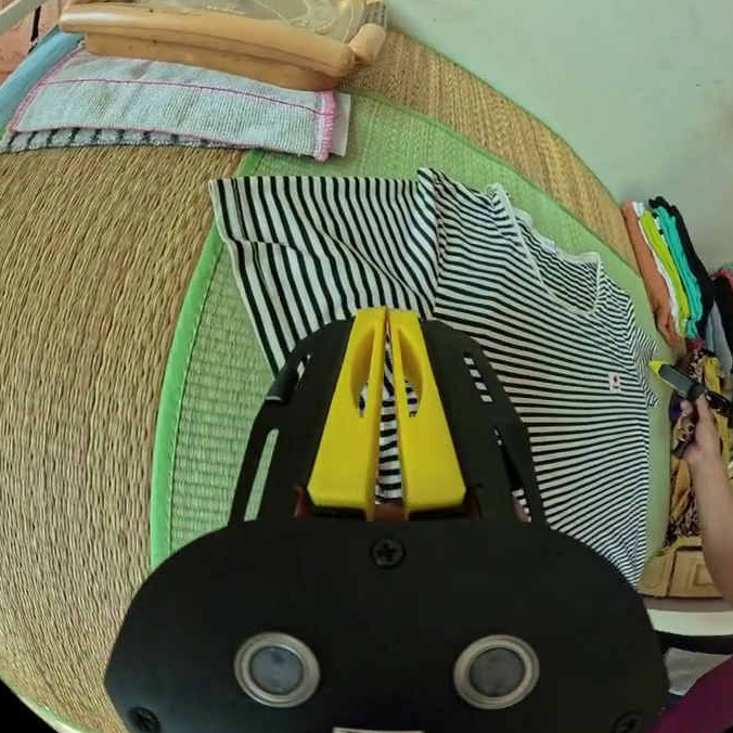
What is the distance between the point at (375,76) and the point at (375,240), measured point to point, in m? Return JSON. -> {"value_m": 0.291}
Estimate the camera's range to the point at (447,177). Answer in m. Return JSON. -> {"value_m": 0.308}
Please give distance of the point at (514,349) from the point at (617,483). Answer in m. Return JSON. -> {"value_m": 0.350}
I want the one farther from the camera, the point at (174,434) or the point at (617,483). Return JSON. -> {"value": "point at (617,483)"}
